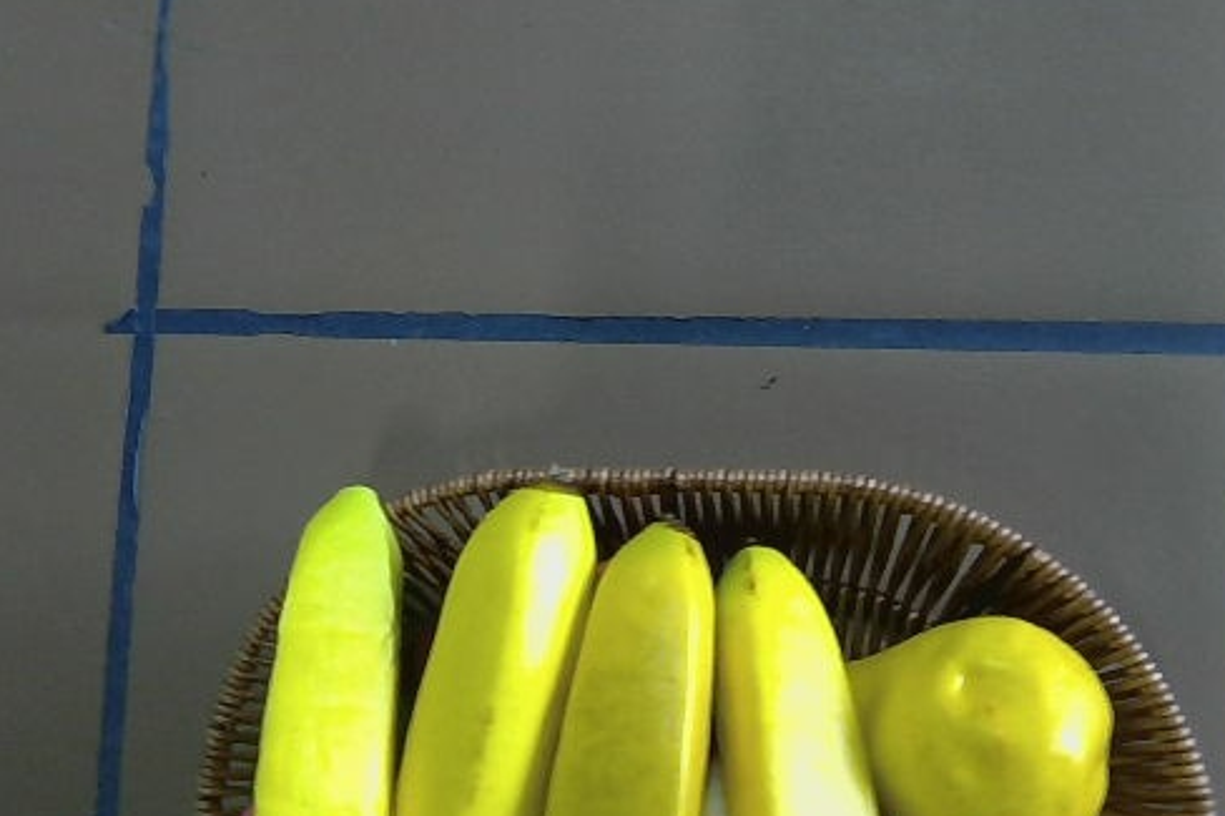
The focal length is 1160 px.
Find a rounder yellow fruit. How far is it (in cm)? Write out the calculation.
Pixel: (985, 716)
Opposite edges: (874, 784), (1109, 731)
Apparent size = sqrt((1109 - 874)**2 + (784 - 731)**2) = 241 px
True size ~ 6.3 cm
Depth = focal length * true size / apparent size = 1160 * 6.3 / 241 = 30.3 cm
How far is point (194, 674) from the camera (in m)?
0.439
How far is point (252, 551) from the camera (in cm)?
43.6
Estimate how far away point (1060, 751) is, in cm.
29.7
